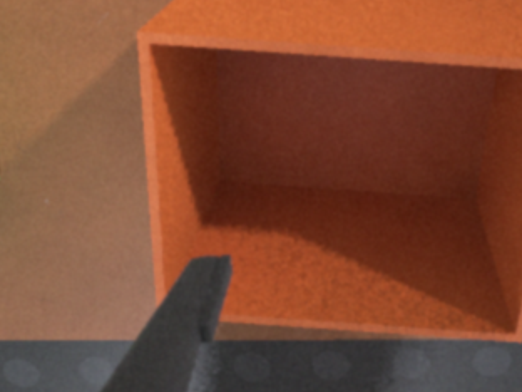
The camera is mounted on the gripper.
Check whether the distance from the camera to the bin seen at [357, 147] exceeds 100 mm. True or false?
True.
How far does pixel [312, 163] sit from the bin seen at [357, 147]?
Approx. 18 mm.
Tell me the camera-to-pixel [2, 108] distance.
Approx. 274 mm.
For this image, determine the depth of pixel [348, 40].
Approx. 163 mm.
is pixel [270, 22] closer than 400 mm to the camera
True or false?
True.
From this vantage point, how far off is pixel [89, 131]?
Approx. 274 mm.
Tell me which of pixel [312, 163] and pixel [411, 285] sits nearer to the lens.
Pixel [411, 285].
